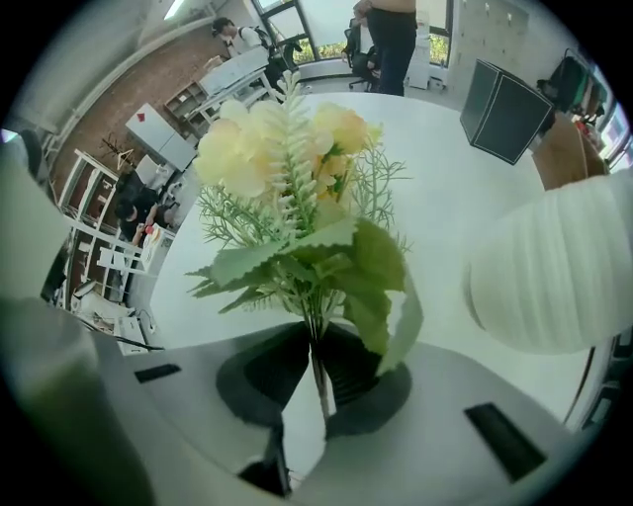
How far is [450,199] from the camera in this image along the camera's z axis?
143 mm

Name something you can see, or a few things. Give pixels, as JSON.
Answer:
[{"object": "flowers", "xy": [297, 168]}]

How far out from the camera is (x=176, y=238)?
21.5 centimetres

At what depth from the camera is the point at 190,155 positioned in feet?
6.898
